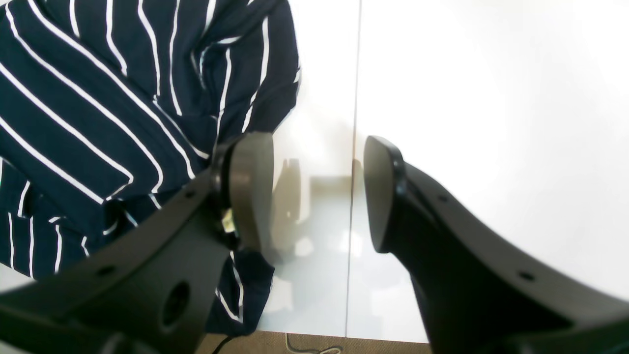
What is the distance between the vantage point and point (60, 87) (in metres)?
0.19

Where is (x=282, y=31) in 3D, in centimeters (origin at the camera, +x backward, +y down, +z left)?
(-17.4, -9.4, 2.1)

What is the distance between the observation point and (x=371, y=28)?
0.17 meters

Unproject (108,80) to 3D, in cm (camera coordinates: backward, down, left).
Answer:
(-19.0, -6.8, 14.7)

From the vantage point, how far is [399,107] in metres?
0.18

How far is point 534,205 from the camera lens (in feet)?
0.63

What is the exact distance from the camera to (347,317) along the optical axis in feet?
0.73

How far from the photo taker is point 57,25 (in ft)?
0.60

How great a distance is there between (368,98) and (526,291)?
0.15 meters

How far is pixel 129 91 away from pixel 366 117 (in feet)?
0.55

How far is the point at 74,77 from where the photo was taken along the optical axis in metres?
0.19

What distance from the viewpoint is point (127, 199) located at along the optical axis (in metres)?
0.20

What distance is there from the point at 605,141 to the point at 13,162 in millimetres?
428

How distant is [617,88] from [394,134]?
148 millimetres

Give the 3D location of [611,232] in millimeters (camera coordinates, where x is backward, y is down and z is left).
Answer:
(-194, 41, -218)

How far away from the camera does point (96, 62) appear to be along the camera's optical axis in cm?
18.8

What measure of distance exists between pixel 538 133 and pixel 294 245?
190 mm

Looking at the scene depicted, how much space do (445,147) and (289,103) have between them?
113 mm
